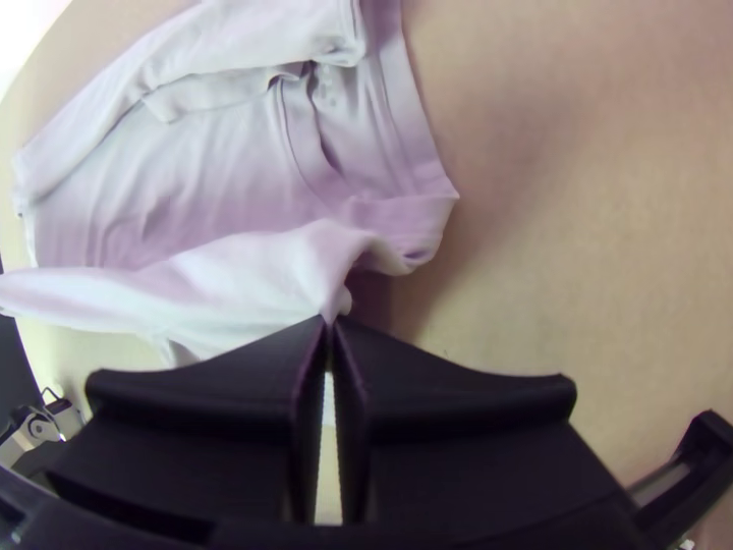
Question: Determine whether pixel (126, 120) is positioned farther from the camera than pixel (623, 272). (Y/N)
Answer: Y

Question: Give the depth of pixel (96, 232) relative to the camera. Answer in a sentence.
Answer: Along the camera's viewing axis, pixel (96, 232) is 268 millimeters out.

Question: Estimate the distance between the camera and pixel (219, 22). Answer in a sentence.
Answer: From the look of it, pixel (219, 22) is 154 millimeters from the camera.

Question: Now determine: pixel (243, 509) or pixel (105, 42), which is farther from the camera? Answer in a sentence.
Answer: Given pixel (243, 509) and pixel (105, 42), the farther one from the lens is pixel (105, 42).

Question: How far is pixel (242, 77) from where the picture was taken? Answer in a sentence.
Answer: From where the picture was taken, pixel (242, 77) is about 179 millimeters away.

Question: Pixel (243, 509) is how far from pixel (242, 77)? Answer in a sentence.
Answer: From pixel (242, 77) to pixel (243, 509) it is 217 millimeters.

